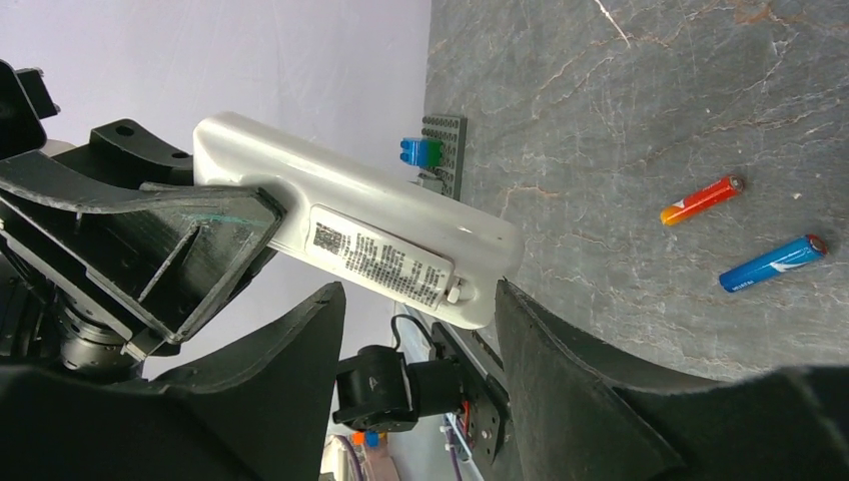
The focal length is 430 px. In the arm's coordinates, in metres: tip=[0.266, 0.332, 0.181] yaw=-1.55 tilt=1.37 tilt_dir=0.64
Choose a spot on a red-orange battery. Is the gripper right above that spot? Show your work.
Red-orange battery: pixel (726, 187)
Going straight down, the gripper lands at: (464, 290)
Offset right in the image ≈ -0.005 m (as if seen from straight overhead; perspective puts the point's pixel right of the landing spot)
Offset up in the image ≈ 0.045 m
Image right, in the arm's axes = (cos(yaw), sin(yaw)) = (cos(-1.55), sin(-1.55)) = (0.021, -1.000)
Image up, in the arm's axes = (-sin(yaw), cos(yaw)) = (1.000, 0.021)
Move = offset right * image right + offset up * image up = -0.005 * (0.021, -1.000) + 0.045 * (1.000, 0.021) = (0.045, 0.006) m
New position = tip + move = (0.266, 0.332) + (0.045, 0.006) = (0.311, 0.338) m
Distance to move = sqrt(0.045^2 + 0.006^2) = 0.045 m
Lined up (within 0.02 m)? 0.045 >= 0.02, so no
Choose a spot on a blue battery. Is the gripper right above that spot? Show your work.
Blue battery: pixel (806, 250)
Going straight down, the gripper lands at: (464, 290)
Offset right in the image ≈ 0.026 m
Offset up in the image ≈ 0.013 m
Image right, in the arm's axes = (cos(yaw), sin(yaw)) = (cos(-1.55), sin(-1.55)) = (0.021, -1.000)
Image up, in the arm's axes = (-sin(yaw), cos(yaw)) = (1.000, 0.021)
Move = offset right * image right + offset up * image up = 0.026 * (0.021, -1.000) + 0.013 * (1.000, 0.021) = (0.014, -0.026) m
New position = tip + move = (0.266, 0.332) + (0.014, -0.026) = (0.280, 0.306) m
Distance to move = sqrt(0.014^2 + (-0.026)^2) = 0.030 m
Lined up (within 0.02 m)? 0.030 >= 0.02, so no
